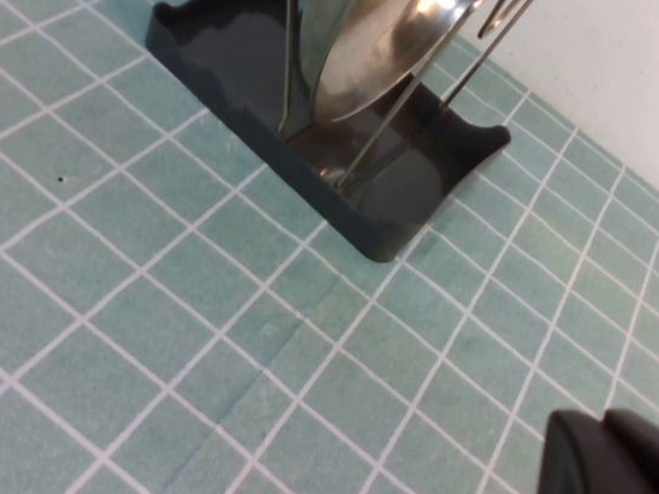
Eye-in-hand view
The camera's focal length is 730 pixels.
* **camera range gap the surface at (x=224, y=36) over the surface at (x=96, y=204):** 113 mm.
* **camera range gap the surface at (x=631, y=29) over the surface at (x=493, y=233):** 74 mm.
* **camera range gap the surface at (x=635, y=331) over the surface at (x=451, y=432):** 107 mm.
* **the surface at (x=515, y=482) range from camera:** 356 mm.
